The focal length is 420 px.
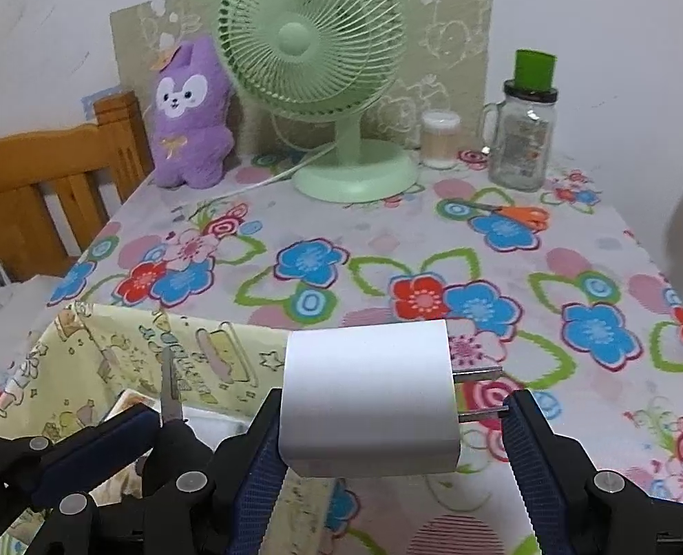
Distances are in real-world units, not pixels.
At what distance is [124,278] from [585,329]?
0.48 metres

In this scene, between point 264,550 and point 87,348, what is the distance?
0.21 m

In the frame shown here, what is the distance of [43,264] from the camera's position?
80.4 centimetres

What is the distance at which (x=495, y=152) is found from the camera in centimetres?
52.0

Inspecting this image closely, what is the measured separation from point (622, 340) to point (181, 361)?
0.35 metres

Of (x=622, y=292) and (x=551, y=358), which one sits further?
(x=622, y=292)

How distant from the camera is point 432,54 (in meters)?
0.55

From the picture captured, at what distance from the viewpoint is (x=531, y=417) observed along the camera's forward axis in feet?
0.31

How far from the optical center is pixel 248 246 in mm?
462

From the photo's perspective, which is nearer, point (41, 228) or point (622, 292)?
point (622, 292)

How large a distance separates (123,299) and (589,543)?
1.477 ft

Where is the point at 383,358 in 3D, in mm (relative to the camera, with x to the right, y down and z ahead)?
(11, 21, 108)

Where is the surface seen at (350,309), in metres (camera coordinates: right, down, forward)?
(0.008, 0.028, 0.371)

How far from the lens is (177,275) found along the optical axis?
433mm

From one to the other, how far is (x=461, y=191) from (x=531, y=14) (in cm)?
30.2

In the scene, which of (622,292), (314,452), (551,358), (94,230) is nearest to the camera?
(314,452)

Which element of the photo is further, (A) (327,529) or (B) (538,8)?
(B) (538,8)

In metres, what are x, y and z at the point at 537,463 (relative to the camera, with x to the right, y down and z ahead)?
(0.042, 0.041, 0.080)

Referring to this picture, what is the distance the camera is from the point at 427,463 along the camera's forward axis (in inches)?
3.82

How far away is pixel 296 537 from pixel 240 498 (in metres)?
0.11

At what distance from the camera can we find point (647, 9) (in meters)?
0.43

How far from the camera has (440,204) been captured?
19.78 inches

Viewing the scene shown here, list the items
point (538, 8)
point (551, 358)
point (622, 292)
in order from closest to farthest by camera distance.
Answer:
point (551, 358)
point (622, 292)
point (538, 8)
